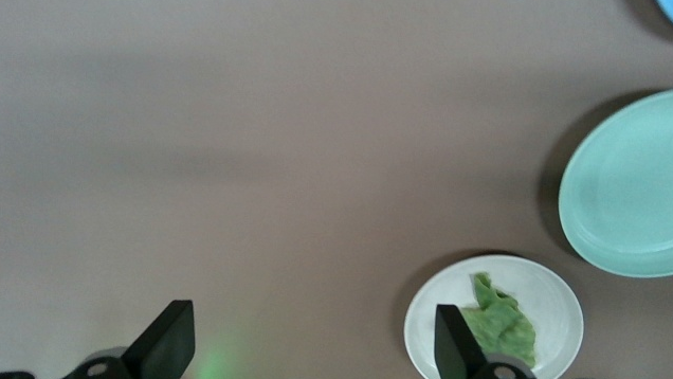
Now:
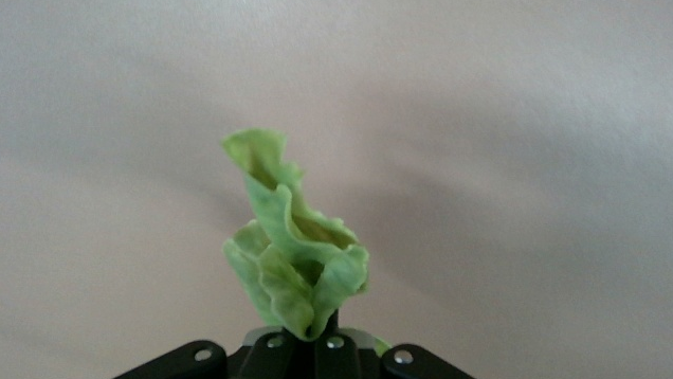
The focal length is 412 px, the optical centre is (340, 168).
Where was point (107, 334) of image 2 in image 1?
[79, 102]
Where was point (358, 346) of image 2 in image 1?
on the gripper
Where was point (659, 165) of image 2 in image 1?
out of view
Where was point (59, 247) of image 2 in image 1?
[22, 39]
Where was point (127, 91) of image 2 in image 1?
out of view
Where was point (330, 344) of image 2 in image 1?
on the gripper
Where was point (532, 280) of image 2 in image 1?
out of view
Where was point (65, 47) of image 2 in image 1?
out of view
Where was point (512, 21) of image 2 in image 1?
out of view
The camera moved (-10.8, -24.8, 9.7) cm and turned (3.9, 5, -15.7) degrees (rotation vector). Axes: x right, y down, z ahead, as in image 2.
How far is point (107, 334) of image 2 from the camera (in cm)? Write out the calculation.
Match in image 1: (79, 102)
Lens distortion: small
Corrected for the turn = (79, 102) rotated by (-3.9, -5, 15.7) degrees = (56, 51)
Disparity in y = 51 − 334 = -283 px
Pixels from centre = 51 − 168 = -117 px
Depth = (focal length × move down − pixels from centre × move ahead) / disparity = (412 × (-24.8) − (-117) × 9.7) / (-283) = (-10217.6 − (-1134.9)) / (-283) = -9082.7 / (-283) = 32.1 cm
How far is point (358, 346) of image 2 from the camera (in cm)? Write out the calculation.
Match in image 1: it moves with the camera, so can't triangulate
Depth ≈ 12.2 cm
